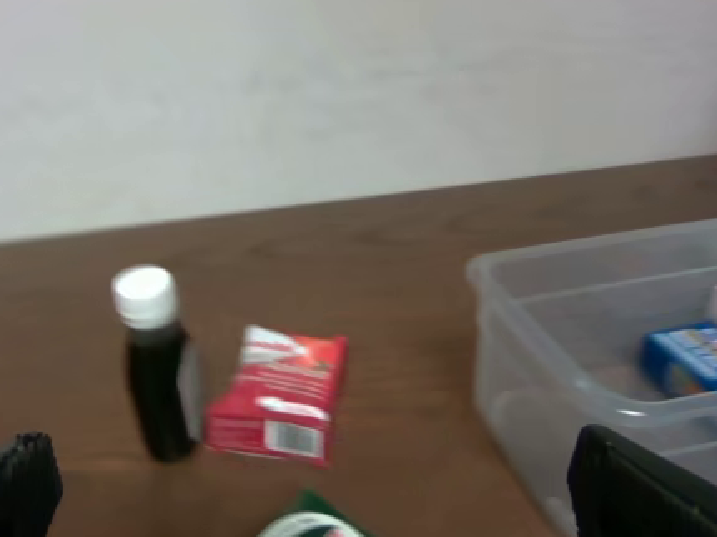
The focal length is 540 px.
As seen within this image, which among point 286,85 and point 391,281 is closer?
point 391,281

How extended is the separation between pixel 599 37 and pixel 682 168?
21.0 centimetres

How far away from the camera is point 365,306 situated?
44.9cm

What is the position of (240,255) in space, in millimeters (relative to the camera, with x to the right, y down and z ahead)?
(-118, -13, 527)

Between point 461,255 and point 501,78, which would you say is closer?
point 461,255

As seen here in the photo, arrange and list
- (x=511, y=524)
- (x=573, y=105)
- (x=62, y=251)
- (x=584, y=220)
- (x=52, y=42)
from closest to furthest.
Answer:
(x=511, y=524) → (x=52, y=42) → (x=62, y=251) → (x=584, y=220) → (x=573, y=105)

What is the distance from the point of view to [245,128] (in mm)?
564

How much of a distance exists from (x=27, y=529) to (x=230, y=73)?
0.52m

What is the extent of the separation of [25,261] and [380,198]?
39.2 cm

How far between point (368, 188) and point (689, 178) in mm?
385

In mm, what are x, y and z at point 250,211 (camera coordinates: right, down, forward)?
(-126, -65, 614)

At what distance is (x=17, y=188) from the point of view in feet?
1.73

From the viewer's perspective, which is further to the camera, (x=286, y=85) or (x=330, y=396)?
(x=286, y=85)

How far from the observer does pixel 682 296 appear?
37.4 cm

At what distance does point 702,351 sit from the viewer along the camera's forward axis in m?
0.35

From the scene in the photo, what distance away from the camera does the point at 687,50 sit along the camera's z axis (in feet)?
2.17

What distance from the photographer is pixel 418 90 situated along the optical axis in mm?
594

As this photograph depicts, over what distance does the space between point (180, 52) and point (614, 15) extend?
1.526 ft

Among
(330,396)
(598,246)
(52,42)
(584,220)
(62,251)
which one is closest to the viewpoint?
(330,396)

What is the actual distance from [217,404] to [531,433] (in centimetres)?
17.0

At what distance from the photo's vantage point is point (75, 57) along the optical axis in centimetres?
48.4

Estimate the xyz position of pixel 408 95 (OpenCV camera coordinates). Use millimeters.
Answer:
(52, -188, 594)

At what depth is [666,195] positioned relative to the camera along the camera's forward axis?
25.27 inches
